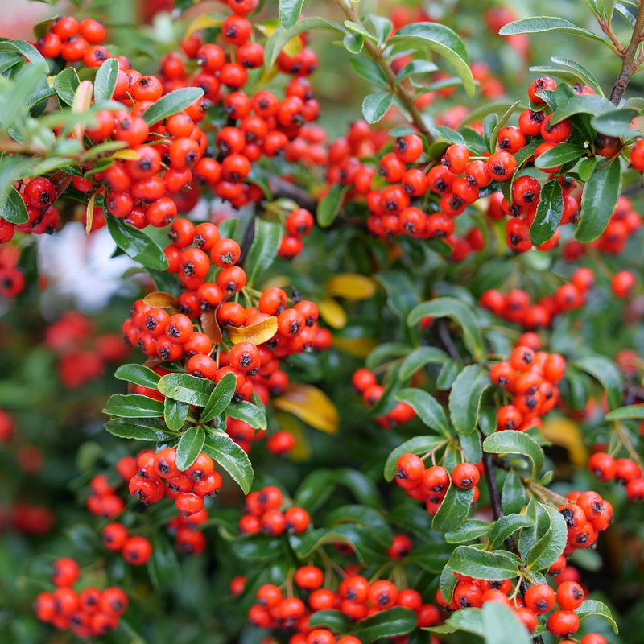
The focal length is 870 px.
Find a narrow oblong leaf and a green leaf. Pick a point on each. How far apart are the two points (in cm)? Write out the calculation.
Narrow oblong leaf: pixel (468, 398), depth ~ 22.4 cm
Green leaf: pixel (549, 26), depth ~ 21.0 cm
Offset in the image plane ~ 9.2 cm
Depth offset = 22.4 - 21.0 = 1.4 cm
Straight-line distance = sqrt(offset in the image plane**2 + depth offset**2) = sqrt(9.2**2 + 1.4**2) = 9.3 cm
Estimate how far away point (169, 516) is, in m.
0.244
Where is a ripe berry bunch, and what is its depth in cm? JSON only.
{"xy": [542, 307], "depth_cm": 27.9}
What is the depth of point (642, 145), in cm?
19.9
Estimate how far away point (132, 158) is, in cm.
19.2
